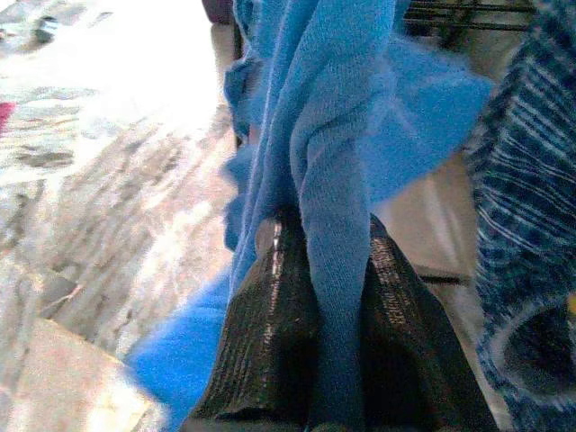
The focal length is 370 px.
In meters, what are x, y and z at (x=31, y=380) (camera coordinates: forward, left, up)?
(0.709, 0.495, -0.329)

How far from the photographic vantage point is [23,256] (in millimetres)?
869

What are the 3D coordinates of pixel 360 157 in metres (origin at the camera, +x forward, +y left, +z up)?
(0.069, -0.014, 0.010)

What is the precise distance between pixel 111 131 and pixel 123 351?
2.331ft

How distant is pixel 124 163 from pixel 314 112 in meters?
1.109

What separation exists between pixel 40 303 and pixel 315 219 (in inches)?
36.96

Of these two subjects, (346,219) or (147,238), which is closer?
(346,219)

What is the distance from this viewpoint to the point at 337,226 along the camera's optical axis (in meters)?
0.063

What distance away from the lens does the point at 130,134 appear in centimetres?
114.8

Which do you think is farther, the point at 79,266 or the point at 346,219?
the point at 79,266

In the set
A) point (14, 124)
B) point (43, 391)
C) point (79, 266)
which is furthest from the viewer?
point (14, 124)

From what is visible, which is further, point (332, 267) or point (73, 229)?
point (73, 229)

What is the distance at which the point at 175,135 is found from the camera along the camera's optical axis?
115.0 cm

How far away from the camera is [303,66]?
8.0 cm

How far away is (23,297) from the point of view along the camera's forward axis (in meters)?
0.809

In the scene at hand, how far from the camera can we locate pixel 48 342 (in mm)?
752

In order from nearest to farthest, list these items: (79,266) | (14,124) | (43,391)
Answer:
(43,391) → (79,266) → (14,124)

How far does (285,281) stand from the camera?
0.204 feet

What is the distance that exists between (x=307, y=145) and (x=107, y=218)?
98.7 centimetres

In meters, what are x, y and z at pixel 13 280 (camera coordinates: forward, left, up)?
(0.832, 0.623, -0.158)

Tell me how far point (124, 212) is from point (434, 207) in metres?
0.826

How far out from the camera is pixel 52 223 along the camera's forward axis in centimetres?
92.8
